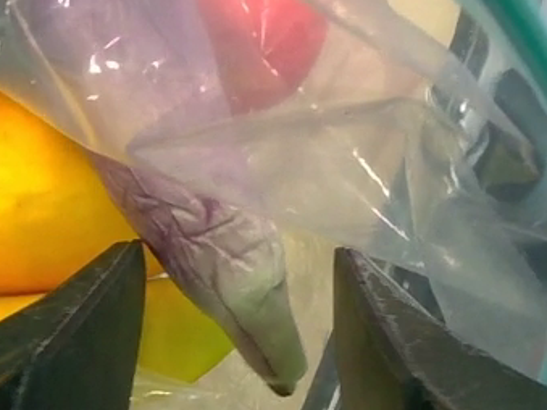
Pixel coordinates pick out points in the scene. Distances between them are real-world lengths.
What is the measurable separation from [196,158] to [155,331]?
0.222 feet

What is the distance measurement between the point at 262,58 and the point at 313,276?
0.389 feet

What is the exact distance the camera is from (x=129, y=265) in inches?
5.26

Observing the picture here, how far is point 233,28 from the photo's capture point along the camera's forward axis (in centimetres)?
14.2

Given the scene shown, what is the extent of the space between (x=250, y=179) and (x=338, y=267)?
25 mm

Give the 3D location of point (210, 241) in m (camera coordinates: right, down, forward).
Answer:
(-0.012, 0.007, 0.137)

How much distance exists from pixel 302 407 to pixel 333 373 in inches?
0.63

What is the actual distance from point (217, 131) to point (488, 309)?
0.442ft

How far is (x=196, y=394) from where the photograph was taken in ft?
0.708

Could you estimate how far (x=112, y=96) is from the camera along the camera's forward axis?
13.1cm

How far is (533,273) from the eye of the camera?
0.766 feet

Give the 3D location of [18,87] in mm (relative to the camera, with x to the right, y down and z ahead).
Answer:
(-48, -22, 129)

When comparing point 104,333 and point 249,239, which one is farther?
point 249,239

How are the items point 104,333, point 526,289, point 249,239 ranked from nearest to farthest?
point 104,333 < point 249,239 < point 526,289

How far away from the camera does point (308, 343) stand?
0.793 ft

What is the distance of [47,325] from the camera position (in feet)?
0.324

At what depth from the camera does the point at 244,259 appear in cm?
13.8

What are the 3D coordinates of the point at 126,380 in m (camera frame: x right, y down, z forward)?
(-0.027, 0.032, 0.131)

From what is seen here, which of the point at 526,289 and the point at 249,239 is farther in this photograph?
the point at 526,289

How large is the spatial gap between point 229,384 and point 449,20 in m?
0.203

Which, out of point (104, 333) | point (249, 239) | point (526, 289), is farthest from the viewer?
point (526, 289)

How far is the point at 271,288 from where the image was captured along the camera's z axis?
14.1cm
